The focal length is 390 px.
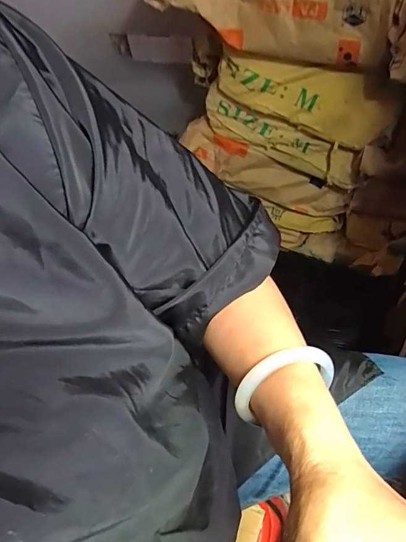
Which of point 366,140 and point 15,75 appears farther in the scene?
point 366,140

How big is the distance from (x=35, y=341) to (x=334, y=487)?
14.6cm

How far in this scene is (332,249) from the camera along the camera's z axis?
129.9cm

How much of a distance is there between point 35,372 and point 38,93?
0.120 m

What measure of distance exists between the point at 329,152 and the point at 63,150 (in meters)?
0.976

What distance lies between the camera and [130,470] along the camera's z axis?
8.11 inches

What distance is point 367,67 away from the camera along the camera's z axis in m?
0.860

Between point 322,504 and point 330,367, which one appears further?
point 330,367

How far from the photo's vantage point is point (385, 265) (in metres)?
1.133

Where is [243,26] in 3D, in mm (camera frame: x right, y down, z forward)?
(97, -534, 930)

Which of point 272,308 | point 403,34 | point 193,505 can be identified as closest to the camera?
point 272,308

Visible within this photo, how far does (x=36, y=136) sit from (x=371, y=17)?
0.821 meters

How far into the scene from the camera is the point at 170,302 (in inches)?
10.51

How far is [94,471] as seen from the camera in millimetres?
195

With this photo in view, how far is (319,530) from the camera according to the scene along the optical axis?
0.146 m

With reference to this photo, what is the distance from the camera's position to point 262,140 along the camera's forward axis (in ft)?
3.716

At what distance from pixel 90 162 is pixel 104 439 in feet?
0.457

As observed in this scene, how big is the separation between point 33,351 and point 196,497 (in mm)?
227

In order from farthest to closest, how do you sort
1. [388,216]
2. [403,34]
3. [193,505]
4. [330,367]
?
1. [388,216]
2. [403,34]
3. [193,505]
4. [330,367]

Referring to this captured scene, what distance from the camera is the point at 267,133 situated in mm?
1115

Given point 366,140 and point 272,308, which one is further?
point 366,140

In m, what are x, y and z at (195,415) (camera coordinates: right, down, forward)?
(-0.005, 0.106, 0.278)

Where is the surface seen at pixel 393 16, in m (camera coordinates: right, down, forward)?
(0.367, -0.479, 0.769)
